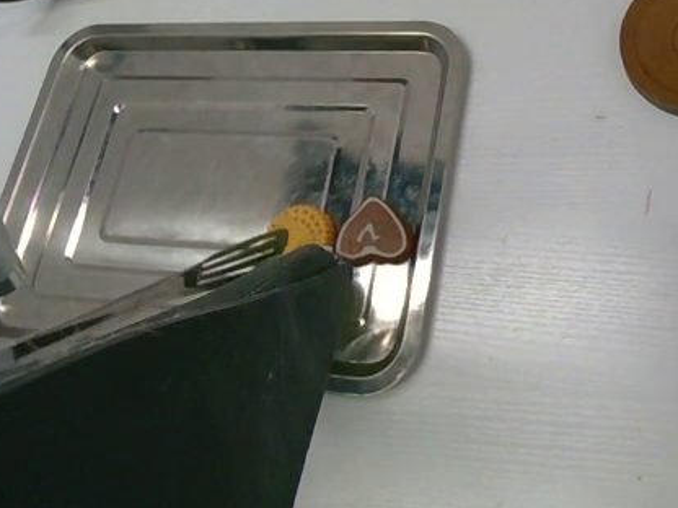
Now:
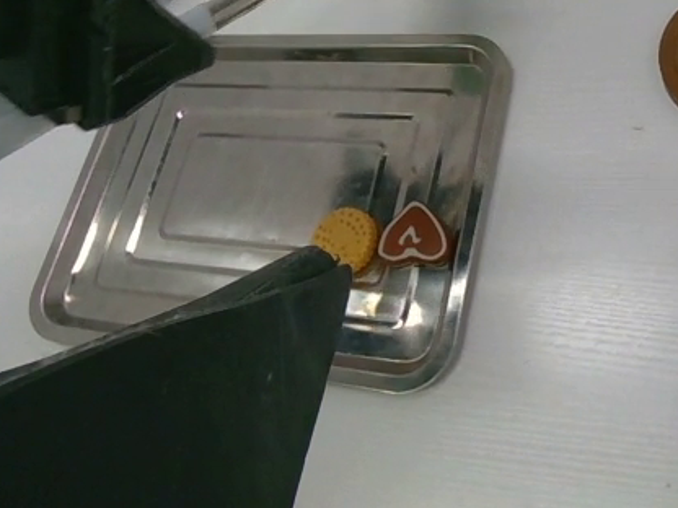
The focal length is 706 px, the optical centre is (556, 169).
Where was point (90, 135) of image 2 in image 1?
[19, 133]
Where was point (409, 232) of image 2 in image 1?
[368, 228]
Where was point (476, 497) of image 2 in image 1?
[446, 497]
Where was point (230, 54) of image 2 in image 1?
[169, 44]
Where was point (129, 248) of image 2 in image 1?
[68, 252]
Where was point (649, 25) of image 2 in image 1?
[610, 10]
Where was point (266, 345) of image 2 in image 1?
on the gripper
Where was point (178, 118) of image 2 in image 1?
[115, 112]
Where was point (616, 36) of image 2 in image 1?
[576, 22]
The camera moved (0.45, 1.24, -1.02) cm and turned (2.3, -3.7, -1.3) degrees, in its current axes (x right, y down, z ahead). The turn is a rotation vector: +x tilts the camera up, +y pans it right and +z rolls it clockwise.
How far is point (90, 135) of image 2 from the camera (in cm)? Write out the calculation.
In image 1: (19, 133)
Lens distortion: too large to triangulate
Depth by eye ≈ 59.0 cm
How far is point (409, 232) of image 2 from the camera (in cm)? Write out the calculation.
In image 1: (368, 228)
Lens distortion: small
Corrected for the turn = (368, 228) rotated by (-2.3, 3.7, 1.3) degrees = (414, 252)
Disparity in y = 252 - 232 = 20 px
Pixels from centre = 252 - 169 = 83 px
Depth = (focal length · move down - pixels from centre · move ahead) / disparity = (706 · 1.24 - 83 · (-1.02)) / 20 = (875.44 - (-84.66)) / 20 = 960.1 / 20 = 48.0 cm
